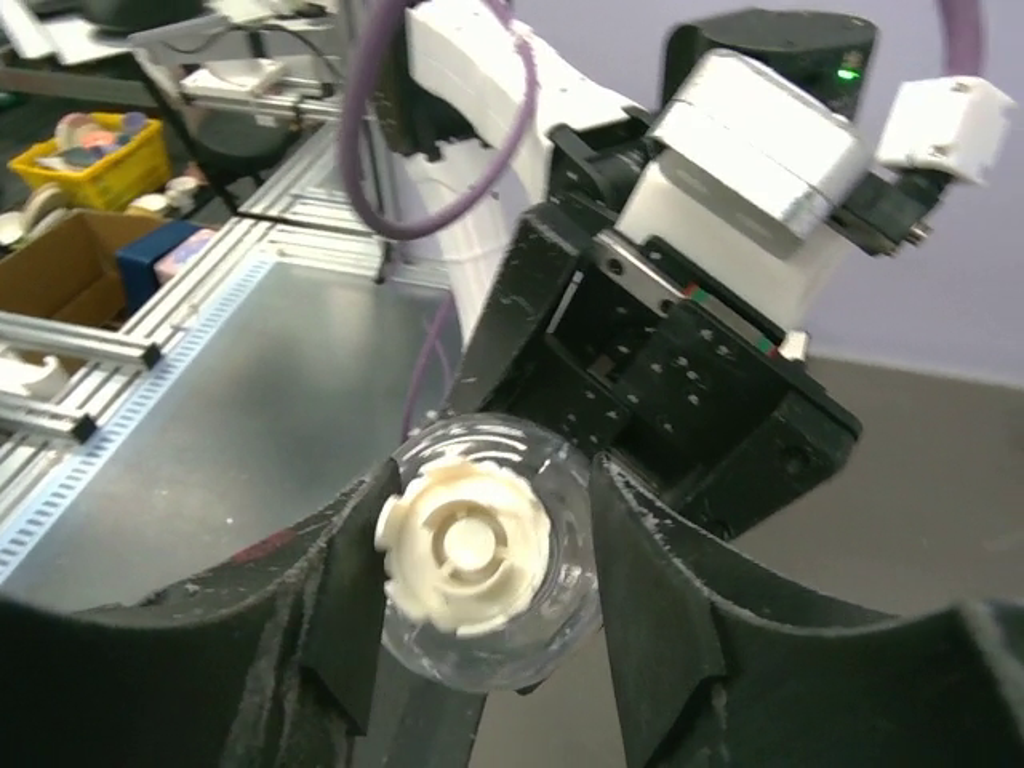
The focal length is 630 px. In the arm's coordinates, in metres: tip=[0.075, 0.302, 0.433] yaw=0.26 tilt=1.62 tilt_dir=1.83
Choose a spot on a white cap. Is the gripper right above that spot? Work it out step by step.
White cap: at (464, 536)
Where the gripper would land: (496, 476)
Error right in the image ~ -0.005 m
Error up in the image ~ -0.027 m
Image right, in the arm's axes = (cos(yaw), sin(yaw)) = (cos(0.26), sin(0.26)) = (0.966, 0.257)
Image up, in the arm's axes = (-sin(yaw), cos(yaw)) = (-0.257, 0.966)
Move = error right * image right + error up * image up = -0.005 * (0.966, 0.257) + (-0.027) * (-0.257, 0.966) = (0.002, -0.027) m
Target = tip + move = (0.075, 0.302) + (0.002, -0.027) = (0.077, 0.275) m
Distance to move = sqrt(0.002**2 + (-0.027)**2) = 0.027 m
Lined up (within 0.02 m)? 0.027 >= 0.02, so no
